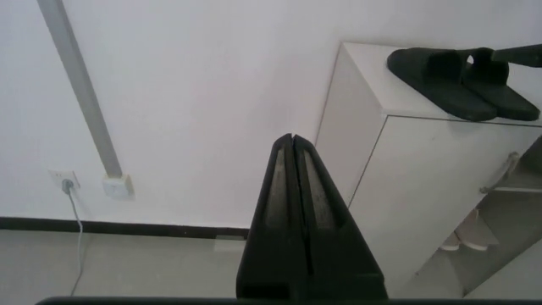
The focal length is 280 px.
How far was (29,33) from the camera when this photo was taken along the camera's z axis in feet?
1.91

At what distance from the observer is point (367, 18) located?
595mm

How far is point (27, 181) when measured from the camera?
844mm

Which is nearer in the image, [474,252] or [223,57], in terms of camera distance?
[223,57]

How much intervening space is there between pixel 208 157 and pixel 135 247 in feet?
1.57

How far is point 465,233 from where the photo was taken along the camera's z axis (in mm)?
743

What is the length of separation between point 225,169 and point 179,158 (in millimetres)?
138

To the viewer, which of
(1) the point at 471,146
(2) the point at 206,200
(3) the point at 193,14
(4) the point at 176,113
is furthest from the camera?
(2) the point at 206,200

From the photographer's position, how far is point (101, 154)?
0.76m

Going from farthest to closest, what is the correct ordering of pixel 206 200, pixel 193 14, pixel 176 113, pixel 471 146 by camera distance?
pixel 206 200
pixel 176 113
pixel 193 14
pixel 471 146

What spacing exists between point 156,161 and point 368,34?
2.148ft

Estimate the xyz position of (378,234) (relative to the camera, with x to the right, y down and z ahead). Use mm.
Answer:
(229, 167, 580)

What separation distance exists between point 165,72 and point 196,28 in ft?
0.42

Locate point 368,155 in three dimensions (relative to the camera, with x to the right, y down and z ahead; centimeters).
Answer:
(15.5, 0.0, 43.0)

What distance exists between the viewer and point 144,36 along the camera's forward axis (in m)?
0.60

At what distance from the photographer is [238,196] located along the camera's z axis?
35.68 inches

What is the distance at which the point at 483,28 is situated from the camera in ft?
2.04

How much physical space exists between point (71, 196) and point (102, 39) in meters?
0.55

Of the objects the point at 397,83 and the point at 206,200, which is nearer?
the point at 397,83

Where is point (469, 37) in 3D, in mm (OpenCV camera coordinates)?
(462, -272, 629)

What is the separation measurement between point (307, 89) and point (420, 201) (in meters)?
0.35

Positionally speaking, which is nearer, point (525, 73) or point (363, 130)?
point (363, 130)

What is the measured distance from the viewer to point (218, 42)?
611 mm
